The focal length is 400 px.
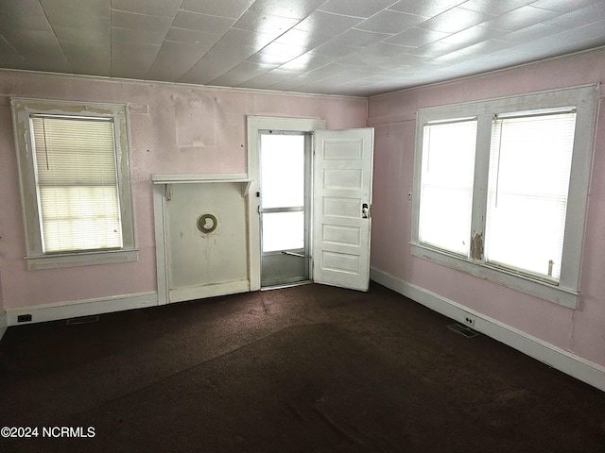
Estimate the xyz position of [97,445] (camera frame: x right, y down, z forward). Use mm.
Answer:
(-1218, 1308, 2383)

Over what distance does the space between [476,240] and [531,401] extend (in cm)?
155

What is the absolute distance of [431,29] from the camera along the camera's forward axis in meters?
2.43

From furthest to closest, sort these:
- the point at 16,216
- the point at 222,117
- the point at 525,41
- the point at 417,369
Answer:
1. the point at 222,117
2. the point at 16,216
3. the point at 417,369
4. the point at 525,41

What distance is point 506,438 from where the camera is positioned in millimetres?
2463

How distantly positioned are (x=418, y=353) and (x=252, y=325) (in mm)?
1632

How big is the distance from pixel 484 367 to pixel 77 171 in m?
4.22

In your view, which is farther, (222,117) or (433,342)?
(222,117)

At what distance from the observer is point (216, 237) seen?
4.86 meters

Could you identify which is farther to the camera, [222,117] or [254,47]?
[222,117]

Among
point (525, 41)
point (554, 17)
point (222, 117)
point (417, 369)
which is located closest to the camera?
point (554, 17)

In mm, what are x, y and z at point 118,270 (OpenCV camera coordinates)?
(-2011, 481, 4379)

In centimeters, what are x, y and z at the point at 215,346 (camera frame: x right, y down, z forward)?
(-79, 109, 363)

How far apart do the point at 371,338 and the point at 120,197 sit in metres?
2.97

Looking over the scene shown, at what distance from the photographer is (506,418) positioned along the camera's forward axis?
2.65 meters

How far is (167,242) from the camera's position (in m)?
4.56

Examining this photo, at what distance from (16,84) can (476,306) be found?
4.90 meters

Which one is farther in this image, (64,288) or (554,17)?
(64,288)

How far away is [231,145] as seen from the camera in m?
4.71

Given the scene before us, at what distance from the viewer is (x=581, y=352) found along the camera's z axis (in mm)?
3111

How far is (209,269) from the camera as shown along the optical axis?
488cm

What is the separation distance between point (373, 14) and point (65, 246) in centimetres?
371

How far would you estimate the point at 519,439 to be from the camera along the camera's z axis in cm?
246
